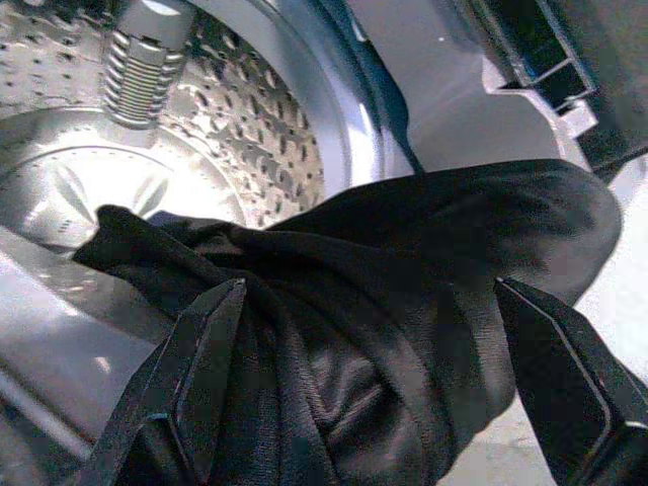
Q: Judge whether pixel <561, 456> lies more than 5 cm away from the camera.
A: yes
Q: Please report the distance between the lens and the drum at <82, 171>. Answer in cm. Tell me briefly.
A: 51.9 cm, roughly.
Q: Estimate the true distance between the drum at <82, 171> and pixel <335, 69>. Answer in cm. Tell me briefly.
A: Looks like 36.7 cm.
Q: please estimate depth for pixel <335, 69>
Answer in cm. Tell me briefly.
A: About 34.7 cm from the camera.
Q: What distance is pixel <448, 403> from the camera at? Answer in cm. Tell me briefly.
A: Estimated at 11.2 cm.
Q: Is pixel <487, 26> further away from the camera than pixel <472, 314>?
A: yes
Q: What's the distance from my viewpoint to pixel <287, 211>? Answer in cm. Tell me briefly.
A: The depth is 49.7 cm.
